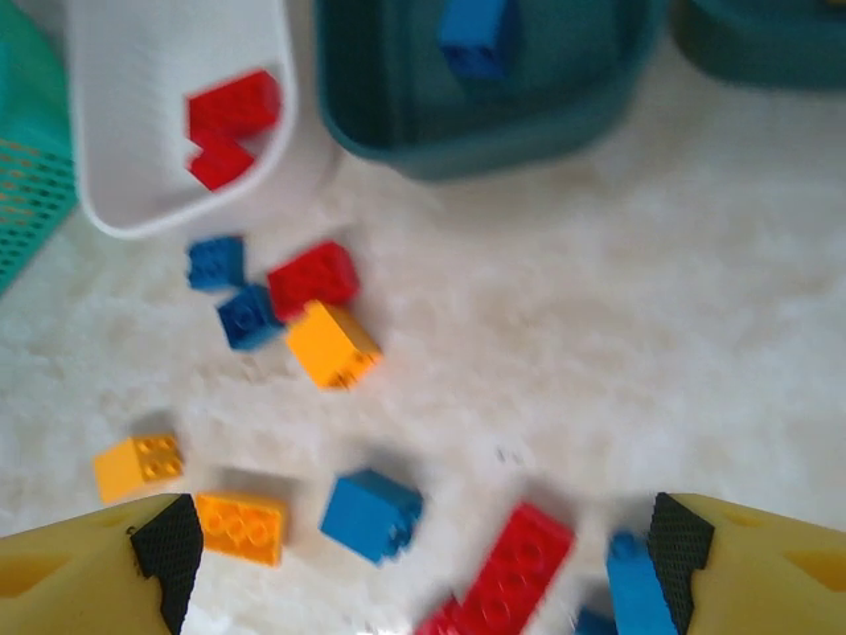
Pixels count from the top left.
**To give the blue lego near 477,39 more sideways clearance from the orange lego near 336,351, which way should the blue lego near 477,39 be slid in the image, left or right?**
Right

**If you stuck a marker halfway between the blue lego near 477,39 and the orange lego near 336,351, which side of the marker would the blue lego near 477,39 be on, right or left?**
Right

